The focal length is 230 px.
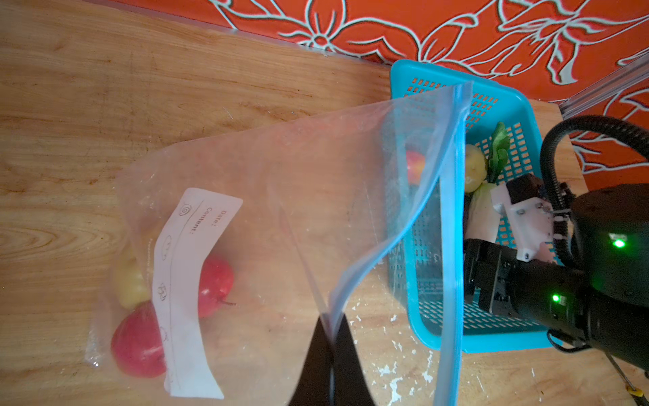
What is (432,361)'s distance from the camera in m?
0.33

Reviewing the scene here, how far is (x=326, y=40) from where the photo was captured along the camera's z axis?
1.475 feet

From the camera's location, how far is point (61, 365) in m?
0.23

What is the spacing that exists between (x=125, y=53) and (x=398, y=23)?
455mm

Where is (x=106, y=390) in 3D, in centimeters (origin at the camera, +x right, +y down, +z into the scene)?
(-23.2, 19.0, 23.6)

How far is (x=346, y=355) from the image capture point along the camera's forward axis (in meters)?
0.07

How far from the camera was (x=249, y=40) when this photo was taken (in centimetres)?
40.6

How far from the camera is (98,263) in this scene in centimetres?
26.4

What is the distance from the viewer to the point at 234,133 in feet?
1.15

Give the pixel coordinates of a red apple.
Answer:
[214, 283]

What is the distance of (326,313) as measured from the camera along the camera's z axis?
0.09 meters

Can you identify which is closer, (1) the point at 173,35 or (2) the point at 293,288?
(2) the point at 293,288

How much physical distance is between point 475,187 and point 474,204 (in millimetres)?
28

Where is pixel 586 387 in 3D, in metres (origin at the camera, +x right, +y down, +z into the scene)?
(0.428, 0.301, 0.379)

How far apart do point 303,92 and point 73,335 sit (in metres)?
0.42

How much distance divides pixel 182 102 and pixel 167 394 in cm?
35.0

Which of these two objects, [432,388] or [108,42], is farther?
[108,42]

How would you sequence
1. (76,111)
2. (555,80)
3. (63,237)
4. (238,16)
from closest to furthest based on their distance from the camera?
(63,237), (76,111), (238,16), (555,80)
